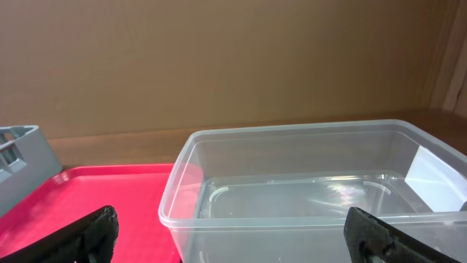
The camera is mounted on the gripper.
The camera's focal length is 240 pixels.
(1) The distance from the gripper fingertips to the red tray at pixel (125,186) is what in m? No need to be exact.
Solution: 0.38
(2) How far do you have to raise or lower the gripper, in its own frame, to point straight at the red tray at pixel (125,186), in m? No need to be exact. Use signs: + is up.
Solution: -0.19
